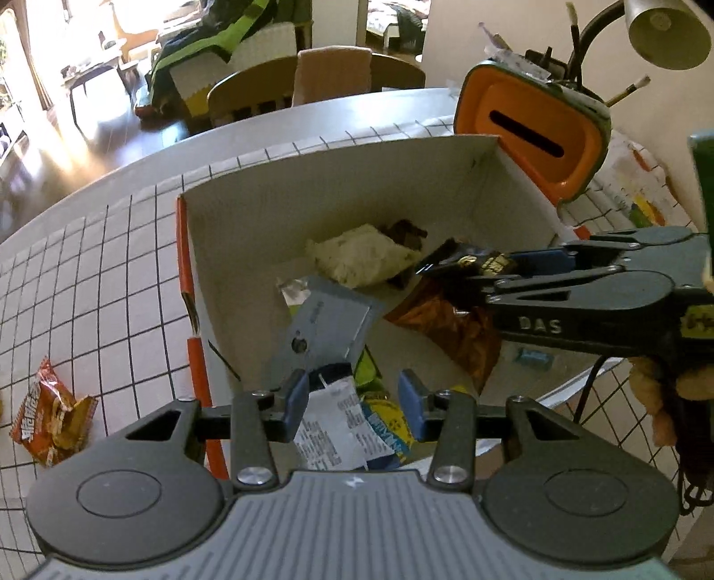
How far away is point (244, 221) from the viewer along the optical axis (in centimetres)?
24.4

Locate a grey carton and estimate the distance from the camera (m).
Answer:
[321, 325], 0.226 m

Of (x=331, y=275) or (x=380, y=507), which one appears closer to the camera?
(x=380, y=507)

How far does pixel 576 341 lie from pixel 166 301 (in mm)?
312

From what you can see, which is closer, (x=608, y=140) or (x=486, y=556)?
(x=486, y=556)

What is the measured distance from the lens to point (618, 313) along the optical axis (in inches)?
3.63

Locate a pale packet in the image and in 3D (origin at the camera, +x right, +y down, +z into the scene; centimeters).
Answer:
[361, 254], at (0.5, -3.2, 24.5)

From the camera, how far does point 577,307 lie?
10.5 cm

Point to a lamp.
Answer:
(665, 31)

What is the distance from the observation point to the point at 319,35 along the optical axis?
148.6 cm

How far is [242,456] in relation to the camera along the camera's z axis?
6.5 centimetres

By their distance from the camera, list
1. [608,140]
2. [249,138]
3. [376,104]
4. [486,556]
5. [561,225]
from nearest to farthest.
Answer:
[486,556], [561,225], [608,140], [249,138], [376,104]

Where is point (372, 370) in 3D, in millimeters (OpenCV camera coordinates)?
(13, 51, 234)

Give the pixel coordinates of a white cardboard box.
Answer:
(338, 178)

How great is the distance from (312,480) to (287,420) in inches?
1.60

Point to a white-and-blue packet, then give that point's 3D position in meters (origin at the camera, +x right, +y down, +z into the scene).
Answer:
[335, 423], at (-0.012, 0.078, 0.198)

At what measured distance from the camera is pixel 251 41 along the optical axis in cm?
123.4

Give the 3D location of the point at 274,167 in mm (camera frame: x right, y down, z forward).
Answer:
(-57, -92, 221)

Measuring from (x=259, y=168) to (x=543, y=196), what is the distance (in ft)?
0.722

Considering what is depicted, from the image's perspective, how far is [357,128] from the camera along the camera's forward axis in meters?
0.430

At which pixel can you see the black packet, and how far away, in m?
[469, 261], 0.201 m

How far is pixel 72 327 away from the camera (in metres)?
0.256

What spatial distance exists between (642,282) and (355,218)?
22.8 cm
